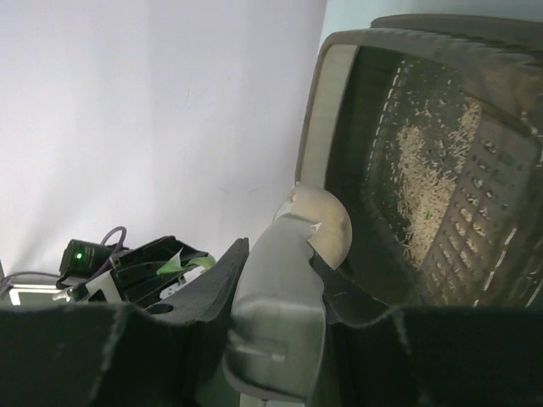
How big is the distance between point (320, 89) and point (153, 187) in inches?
30.40

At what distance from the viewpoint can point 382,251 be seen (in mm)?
406

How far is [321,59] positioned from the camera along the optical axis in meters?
0.393

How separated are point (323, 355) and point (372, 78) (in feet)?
1.391

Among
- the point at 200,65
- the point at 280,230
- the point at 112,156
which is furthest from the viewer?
the point at 112,156

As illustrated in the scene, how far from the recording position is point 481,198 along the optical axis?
178 mm

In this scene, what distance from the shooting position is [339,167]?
493mm

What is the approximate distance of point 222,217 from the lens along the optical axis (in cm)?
112.1

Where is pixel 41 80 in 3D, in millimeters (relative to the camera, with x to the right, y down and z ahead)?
(-625, -333, 875)

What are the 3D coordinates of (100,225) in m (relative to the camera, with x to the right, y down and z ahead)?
(-0.576, 0.067, 1.086)

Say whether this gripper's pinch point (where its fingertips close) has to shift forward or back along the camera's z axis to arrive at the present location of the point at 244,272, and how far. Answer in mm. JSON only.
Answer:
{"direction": "back", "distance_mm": 46}

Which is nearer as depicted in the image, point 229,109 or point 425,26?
point 425,26

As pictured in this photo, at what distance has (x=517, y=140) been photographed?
0.152 m

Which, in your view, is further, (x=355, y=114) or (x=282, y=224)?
(x=355, y=114)

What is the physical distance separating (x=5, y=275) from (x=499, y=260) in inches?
57.22

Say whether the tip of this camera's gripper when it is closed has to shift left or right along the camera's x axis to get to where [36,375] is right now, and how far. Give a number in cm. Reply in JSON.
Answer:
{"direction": "left", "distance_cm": 2.0}

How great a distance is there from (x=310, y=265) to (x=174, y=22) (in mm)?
925

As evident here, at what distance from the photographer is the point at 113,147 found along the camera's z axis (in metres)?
0.975

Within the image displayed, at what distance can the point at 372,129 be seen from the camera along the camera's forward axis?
18.49 inches

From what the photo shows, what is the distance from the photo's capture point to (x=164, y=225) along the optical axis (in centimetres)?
111.1

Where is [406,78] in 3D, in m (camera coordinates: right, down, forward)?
(0.161, -0.156, 0.404)

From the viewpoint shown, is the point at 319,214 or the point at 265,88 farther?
the point at 265,88

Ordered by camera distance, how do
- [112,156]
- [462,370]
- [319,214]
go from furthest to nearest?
1. [112,156]
2. [319,214]
3. [462,370]

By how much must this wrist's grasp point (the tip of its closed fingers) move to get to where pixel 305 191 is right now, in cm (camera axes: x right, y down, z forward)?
(1.8, -2.5, 4.2)

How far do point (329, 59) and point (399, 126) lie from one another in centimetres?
12.0

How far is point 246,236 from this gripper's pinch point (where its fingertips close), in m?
1.022

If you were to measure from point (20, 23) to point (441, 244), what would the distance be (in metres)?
1.060
